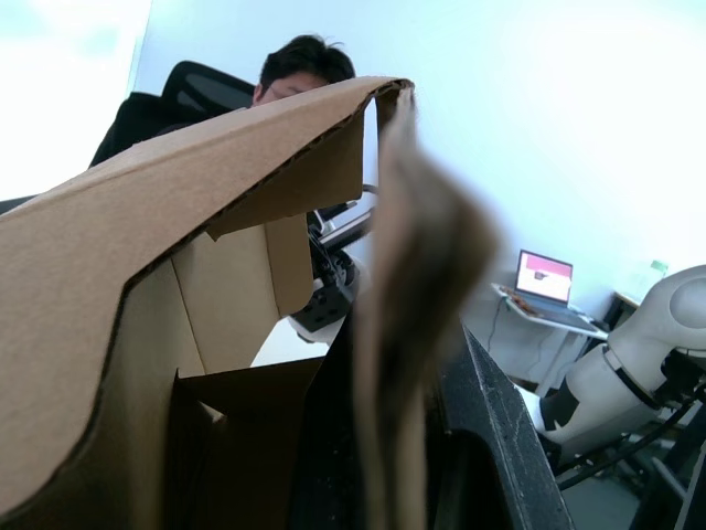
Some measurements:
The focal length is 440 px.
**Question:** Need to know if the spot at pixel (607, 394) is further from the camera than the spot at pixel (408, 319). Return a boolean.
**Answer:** True

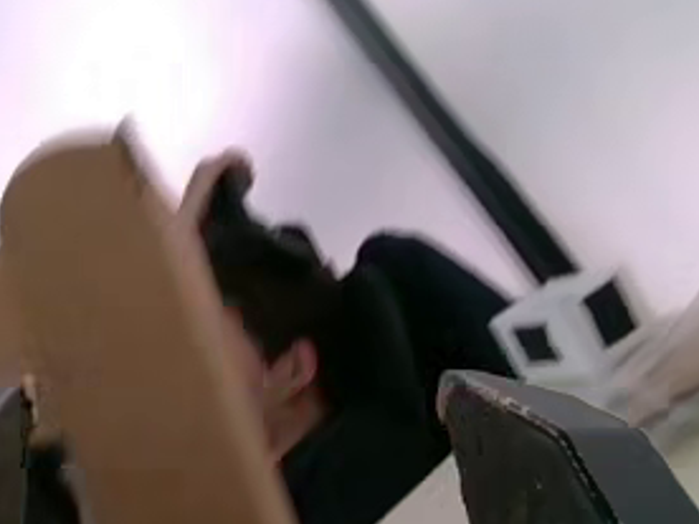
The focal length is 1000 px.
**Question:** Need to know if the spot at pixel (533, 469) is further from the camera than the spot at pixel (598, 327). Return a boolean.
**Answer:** False

